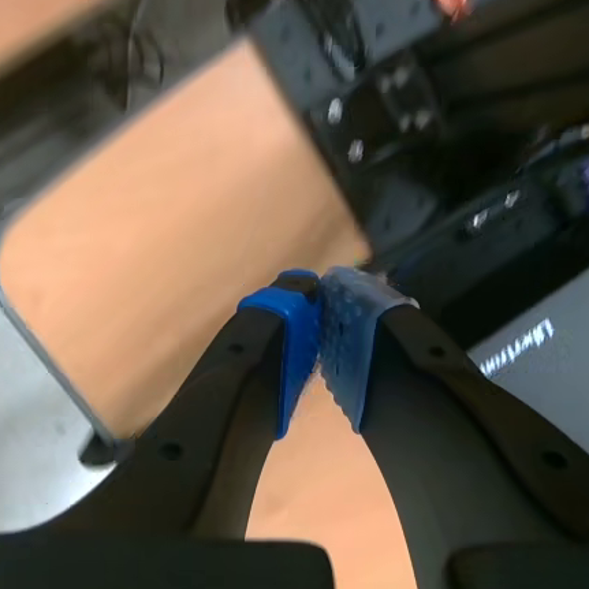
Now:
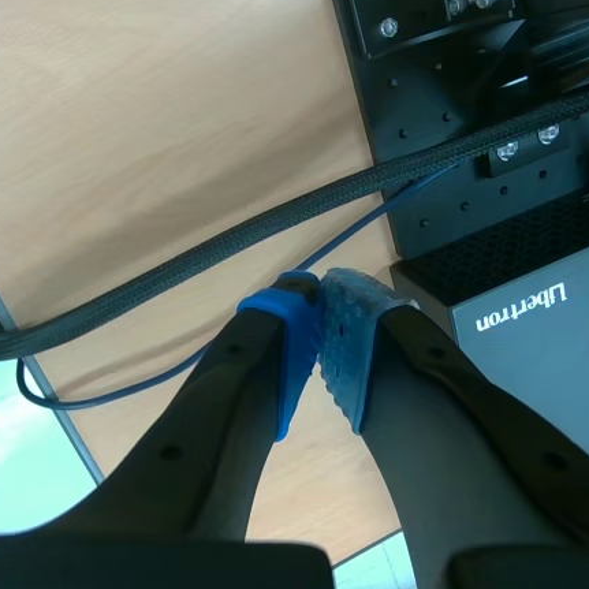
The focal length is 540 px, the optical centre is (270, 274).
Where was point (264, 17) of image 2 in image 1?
[259, 164]
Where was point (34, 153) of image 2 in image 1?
[107, 304]
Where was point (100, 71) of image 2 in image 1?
[145, 234]
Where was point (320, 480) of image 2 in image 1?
[389, 523]
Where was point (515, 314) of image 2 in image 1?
[512, 356]
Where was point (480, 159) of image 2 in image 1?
[458, 228]
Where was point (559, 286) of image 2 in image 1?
[545, 321]
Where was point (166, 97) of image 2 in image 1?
[197, 241]
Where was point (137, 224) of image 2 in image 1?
[193, 340]
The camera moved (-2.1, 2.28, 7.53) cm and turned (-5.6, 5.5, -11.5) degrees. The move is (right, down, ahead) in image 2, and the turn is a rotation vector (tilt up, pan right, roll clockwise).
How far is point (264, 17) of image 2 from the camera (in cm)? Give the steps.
Match in image 1: (259, 164)
Lens distortion: small
Corrected for the turn = (259, 164) rotated by (5.6, -5.5, 11.5) degrees = (235, 102)
Parallax in y = 102 - 17 = 85 px
Pixels from centre = 102 - 274 = -172 px
Depth = (focal length · move down - pixels from centre · move ahead) / parallax = (540 · 2.28 - (-172) · 7.53) / 85 = (1231.2 - (-1295.16)) / 85 = 2526.36 / 85 = 29.7 cm
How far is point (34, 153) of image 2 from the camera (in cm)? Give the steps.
Match in image 1: (107, 304)
Lens distortion: small
Corrected for the turn = (107, 304) rotated by (5.6, -5.5, 11.5) degrees = (51, 212)
Parallax in y = 212 - 153 = 59 px
Pixels from centre = 212 - 274 = -62 px
Depth = (focal length · move down - pixels from centre · move ahead) / parallax = (540 · 2.28 - (-62) · 7.53) / 59 = (1231.2 - (-466.86)) / 59 = 1698.06 / 59 = 28.8 cm
